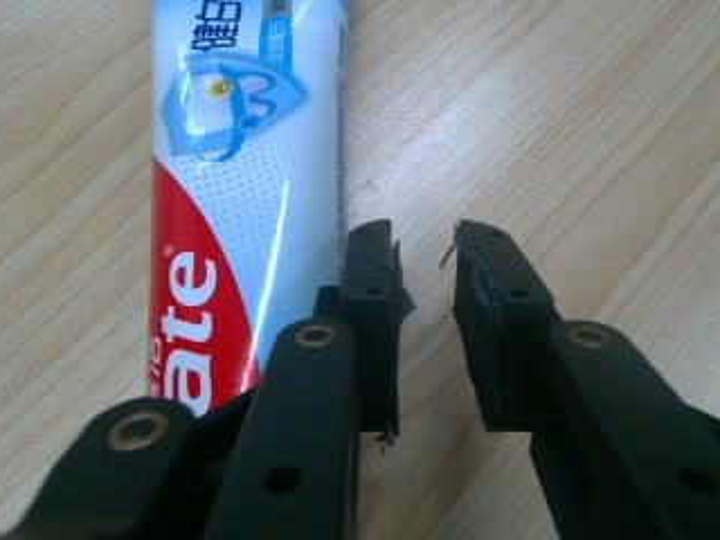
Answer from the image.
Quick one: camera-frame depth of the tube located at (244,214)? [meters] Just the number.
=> 0.105
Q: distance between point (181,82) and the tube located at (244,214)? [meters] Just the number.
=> 0.034
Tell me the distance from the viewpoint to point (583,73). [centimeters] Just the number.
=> 13.9
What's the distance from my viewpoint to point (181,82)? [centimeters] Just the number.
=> 11.0
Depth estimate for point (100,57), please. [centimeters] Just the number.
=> 14.0
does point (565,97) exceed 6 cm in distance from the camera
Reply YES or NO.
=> YES
